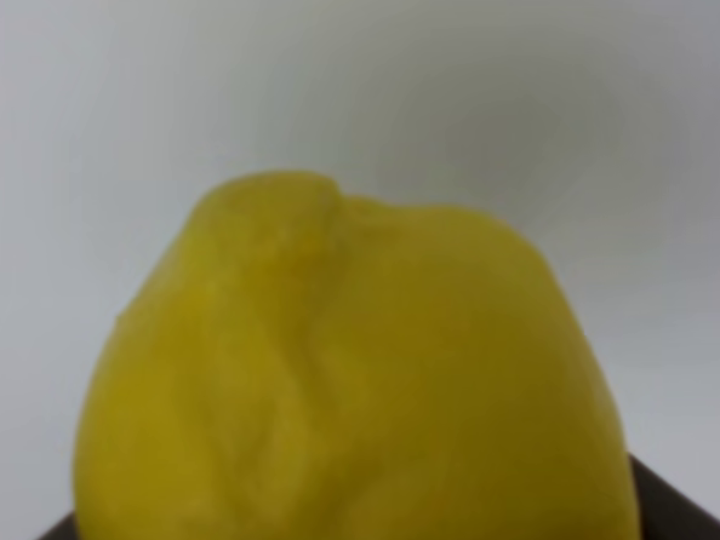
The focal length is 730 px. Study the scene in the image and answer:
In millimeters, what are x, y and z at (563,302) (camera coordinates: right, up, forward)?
(48, -8, 176)

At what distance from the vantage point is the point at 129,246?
0.568 ft

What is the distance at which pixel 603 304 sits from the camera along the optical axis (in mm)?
181

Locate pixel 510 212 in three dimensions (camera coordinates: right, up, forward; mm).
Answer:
(34, 13, 168)

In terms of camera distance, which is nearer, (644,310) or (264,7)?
(264,7)

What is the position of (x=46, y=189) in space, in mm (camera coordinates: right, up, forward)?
(-71, 18, 165)

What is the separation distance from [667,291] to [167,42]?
12.8cm

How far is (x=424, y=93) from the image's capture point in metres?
0.153

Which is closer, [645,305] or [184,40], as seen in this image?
[184,40]

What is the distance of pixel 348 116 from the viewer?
0.156 metres

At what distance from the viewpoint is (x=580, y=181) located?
0.164 m

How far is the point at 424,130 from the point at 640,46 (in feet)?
0.147

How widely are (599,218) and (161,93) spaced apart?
0.329ft

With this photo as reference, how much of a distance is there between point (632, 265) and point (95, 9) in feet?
0.427

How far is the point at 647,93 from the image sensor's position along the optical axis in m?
0.153

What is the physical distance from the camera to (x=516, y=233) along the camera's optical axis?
0.542 feet

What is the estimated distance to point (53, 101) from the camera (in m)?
0.154

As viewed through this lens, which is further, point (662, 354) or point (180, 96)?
point (662, 354)

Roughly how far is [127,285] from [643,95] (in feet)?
0.408

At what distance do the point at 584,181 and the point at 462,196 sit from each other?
0.027 meters

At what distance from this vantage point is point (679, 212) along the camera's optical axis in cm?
16.8
